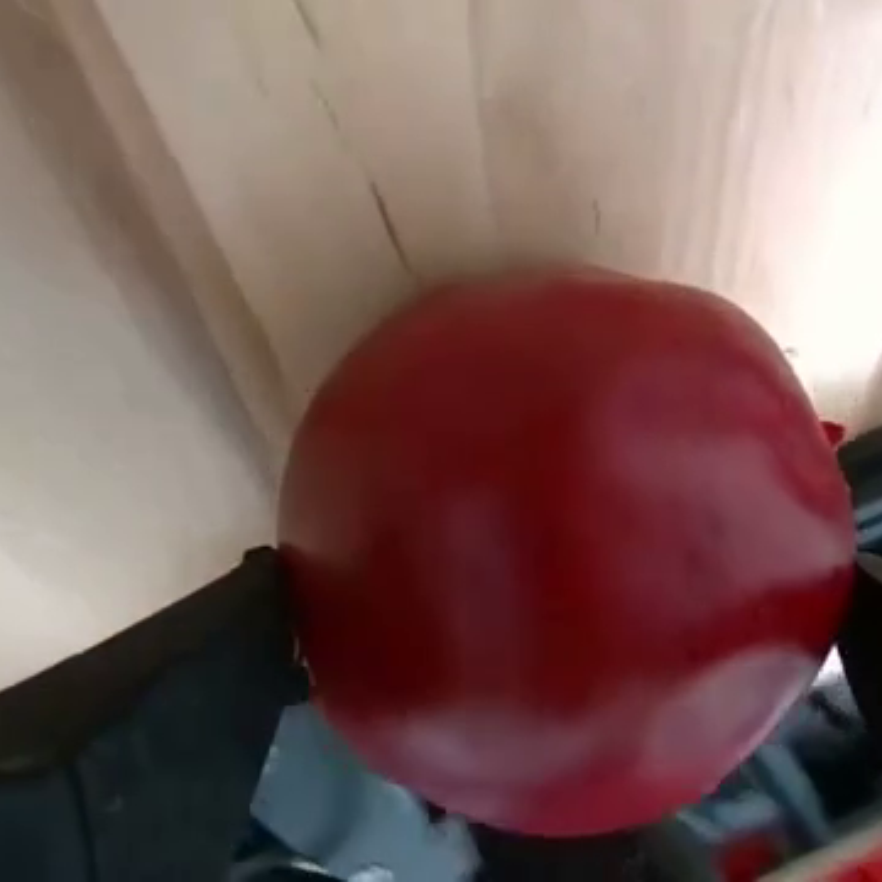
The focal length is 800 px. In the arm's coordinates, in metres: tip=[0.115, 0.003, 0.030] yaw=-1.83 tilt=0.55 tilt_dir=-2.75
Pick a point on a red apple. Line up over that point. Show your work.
Red apple: pixel (567, 525)
Where the gripper would land: (464, 367)
Gap right in the picture ≈ -0.007 m (measured in the arm's xy plane; from this camera angle, the point appears right of the landing spot)
Gap up in the picture ≈ 0.025 m (measured in the arm's xy plane; from this camera angle, the point appears below the landing spot)
Picture right, in the arm's axes = (cos(yaw), sin(yaw)) = (cos(-1.83), sin(-1.83)) = (-0.256, -0.967)
Picture up, in the arm's axes = (-sin(yaw), cos(yaw)) = (0.967, -0.256)
Move = gap right × picture right + gap up × picture up = -0.007 × (-0.256, -0.967) + 0.025 × (0.967, -0.256) = (0.026, 0.000) m
Target = tip + move = (0.115, 0.003) + (0.026, 0.000) = (0.141, 0.003) m
Length of the move = √(0.026² + 0.000²) = 0.026 m
Lined up already (within 0.02 m)? 0.026 ≥ 0.02, so no
